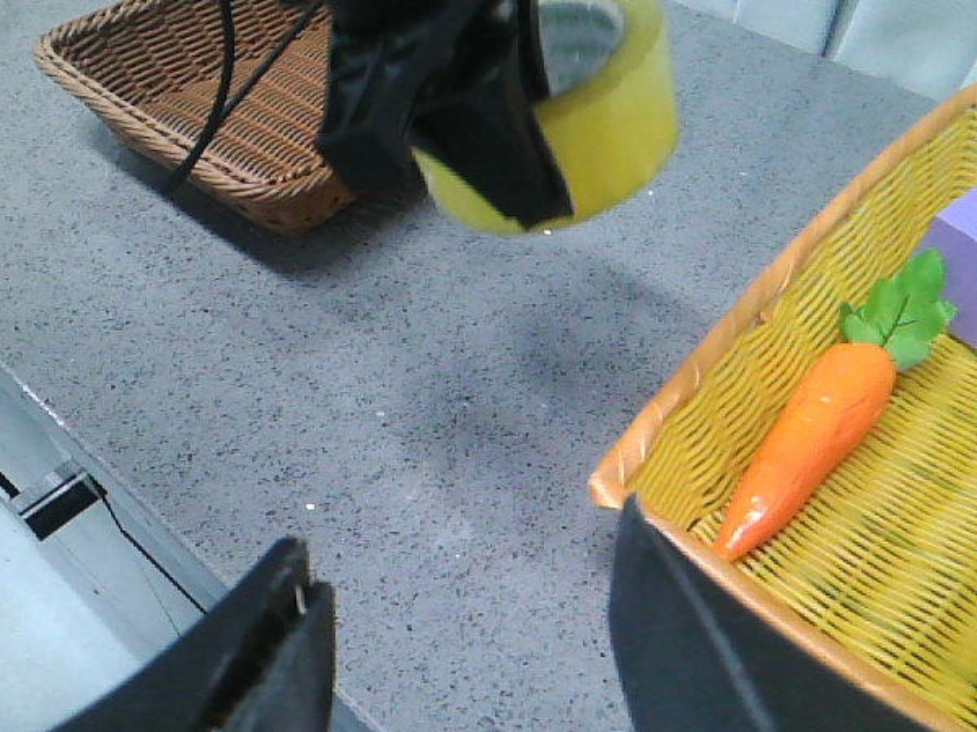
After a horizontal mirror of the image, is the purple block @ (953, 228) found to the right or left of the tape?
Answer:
left
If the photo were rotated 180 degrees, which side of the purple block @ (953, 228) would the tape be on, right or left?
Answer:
right
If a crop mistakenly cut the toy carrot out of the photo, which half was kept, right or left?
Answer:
left
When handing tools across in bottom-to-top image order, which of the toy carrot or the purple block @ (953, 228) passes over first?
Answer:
the toy carrot
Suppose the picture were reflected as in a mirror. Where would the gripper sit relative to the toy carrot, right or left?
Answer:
right
